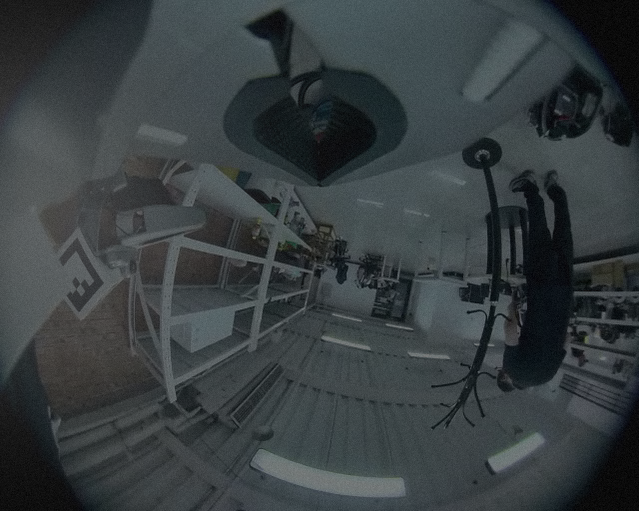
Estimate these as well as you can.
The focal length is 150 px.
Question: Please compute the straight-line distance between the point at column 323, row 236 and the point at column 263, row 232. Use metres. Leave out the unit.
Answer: 1.55

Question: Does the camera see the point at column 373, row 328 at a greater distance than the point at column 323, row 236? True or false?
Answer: True

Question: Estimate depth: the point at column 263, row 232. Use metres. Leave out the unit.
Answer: 1.98

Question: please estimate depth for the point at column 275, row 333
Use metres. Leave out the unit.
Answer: 2.20

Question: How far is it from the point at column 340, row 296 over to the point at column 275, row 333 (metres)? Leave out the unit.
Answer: 3.80

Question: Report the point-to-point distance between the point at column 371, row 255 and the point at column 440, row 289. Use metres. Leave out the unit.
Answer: 2.84

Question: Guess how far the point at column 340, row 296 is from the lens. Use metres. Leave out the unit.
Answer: 5.67

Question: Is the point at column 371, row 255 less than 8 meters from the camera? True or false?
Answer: True

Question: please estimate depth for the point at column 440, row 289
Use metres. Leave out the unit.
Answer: 4.45

